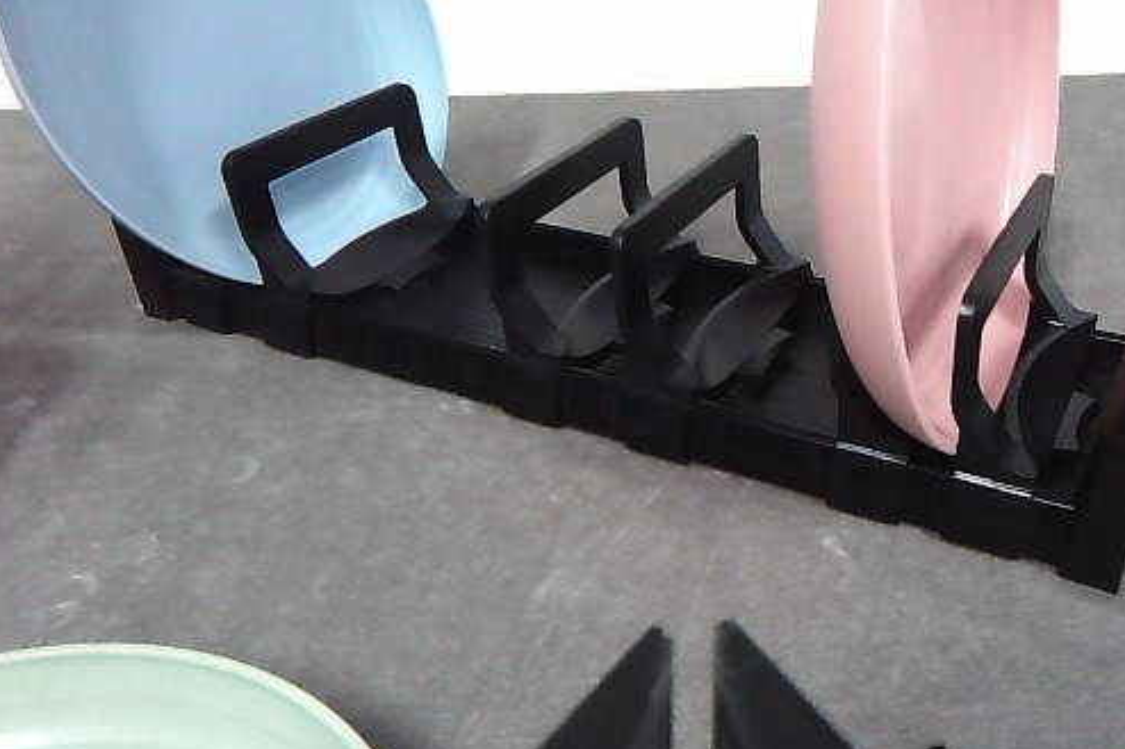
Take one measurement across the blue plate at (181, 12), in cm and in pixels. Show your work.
Real size ≈ 18.6 cm
Edges: (12, 76), (442, 76)
Size in pixels = 442 - 12 = 430 px
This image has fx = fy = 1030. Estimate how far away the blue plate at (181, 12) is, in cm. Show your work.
Distance = focal length · real size / size in pixels = 1030 · 18.6 / 430 = 44.6 cm
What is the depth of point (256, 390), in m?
0.39
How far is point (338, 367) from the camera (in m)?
0.41
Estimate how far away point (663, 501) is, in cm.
33.2
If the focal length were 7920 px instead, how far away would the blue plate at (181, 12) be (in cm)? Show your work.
Distance = focal length · real size / size in pixels = 7920 · 18.6 / 430 = 342.6 cm
